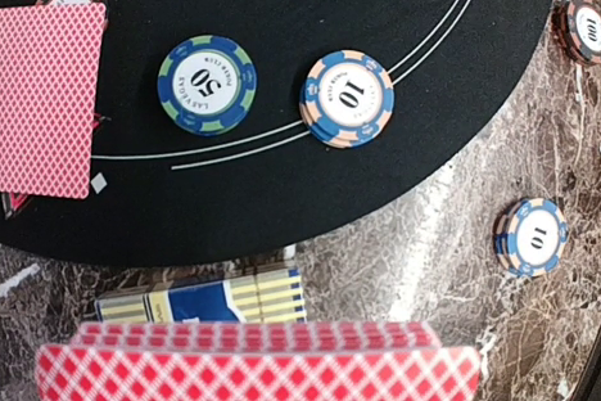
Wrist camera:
In terms of the image's left and right, which way does the chip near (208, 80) go to reach the red-backed card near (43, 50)?
a) left
b) right

a

Can you tell me if the chip is too wide for a gripper that opens to 8 centimetres?
a) Yes
b) No

b

